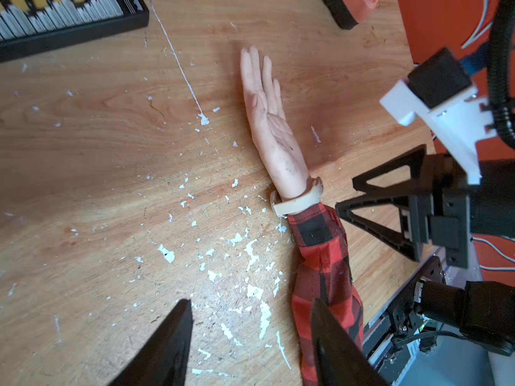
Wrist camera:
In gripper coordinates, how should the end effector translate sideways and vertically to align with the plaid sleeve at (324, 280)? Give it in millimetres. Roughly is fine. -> right: 86 mm, down: 116 mm
